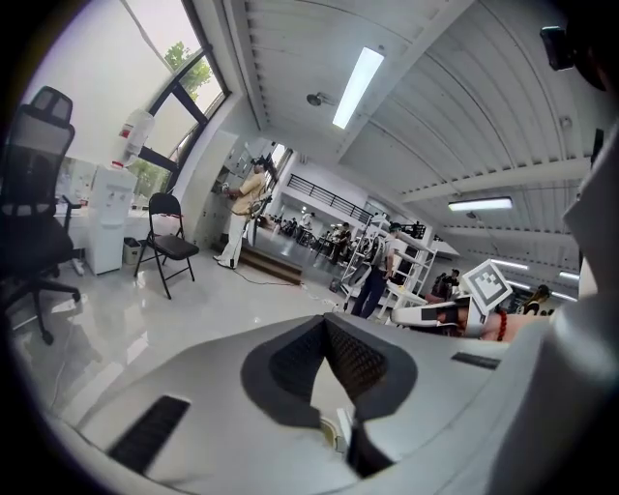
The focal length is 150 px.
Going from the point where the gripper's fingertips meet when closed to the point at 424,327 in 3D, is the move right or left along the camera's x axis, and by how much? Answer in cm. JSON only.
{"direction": "right", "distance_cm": 16.8}

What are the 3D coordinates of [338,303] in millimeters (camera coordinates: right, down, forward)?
(388, 1083, 2547)

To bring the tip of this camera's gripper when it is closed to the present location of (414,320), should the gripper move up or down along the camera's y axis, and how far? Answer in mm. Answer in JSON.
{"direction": "down", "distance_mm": 76}

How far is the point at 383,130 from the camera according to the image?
69.58 inches

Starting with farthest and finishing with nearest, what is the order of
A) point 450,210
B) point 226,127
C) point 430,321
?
point 450,210 → point 226,127 → point 430,321

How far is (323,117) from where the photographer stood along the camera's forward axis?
6.476 feet

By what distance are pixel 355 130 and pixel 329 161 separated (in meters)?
1.20

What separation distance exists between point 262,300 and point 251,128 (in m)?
3.08

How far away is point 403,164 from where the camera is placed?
2287mm

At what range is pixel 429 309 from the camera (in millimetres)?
189

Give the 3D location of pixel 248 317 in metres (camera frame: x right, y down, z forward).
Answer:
(-0.658, 0.697, 1.219)

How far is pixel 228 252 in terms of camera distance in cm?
192.5

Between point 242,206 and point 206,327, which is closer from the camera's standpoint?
point 206,327

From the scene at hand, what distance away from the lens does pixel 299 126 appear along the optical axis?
2378 mm

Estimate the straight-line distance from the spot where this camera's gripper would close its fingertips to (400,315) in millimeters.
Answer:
200

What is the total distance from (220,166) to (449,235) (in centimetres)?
560.2

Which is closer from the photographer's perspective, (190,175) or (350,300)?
(190,175)

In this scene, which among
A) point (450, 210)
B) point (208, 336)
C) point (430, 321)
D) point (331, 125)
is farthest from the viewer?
point (450, 210)

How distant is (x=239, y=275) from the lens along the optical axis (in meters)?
1.92

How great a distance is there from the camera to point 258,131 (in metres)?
2.56

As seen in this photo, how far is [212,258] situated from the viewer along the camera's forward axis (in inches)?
76.52

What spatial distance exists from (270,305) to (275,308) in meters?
0.08

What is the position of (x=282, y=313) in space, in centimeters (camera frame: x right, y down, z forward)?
(-39.6, 79.6, 154.7)

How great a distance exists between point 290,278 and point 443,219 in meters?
4.21

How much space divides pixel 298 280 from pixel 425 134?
3.06 meters

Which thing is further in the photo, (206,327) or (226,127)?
(226,127)

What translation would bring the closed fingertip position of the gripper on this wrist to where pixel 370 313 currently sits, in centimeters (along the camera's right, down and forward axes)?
(76.4, 96.3, 183.0)
